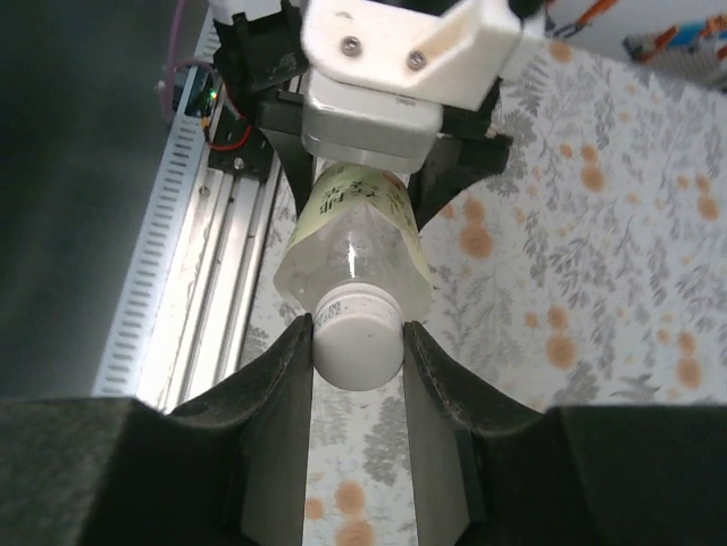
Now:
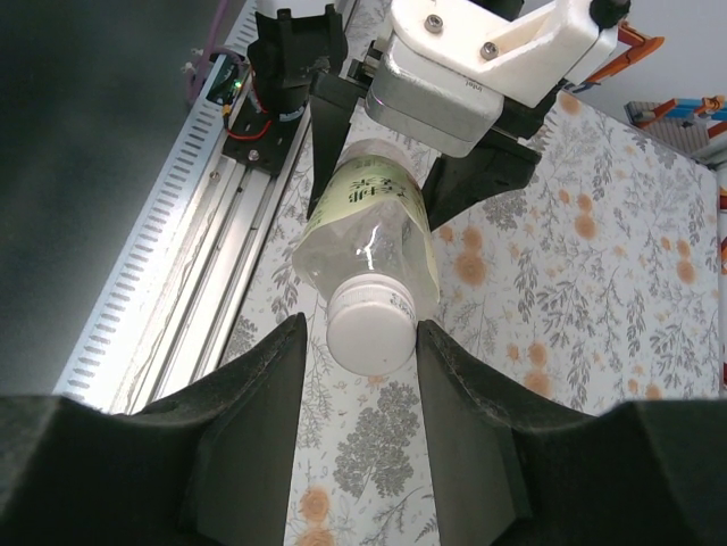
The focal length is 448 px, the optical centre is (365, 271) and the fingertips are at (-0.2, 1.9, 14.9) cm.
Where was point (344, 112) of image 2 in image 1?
[297, 137]
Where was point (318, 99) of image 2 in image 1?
[268, 130]
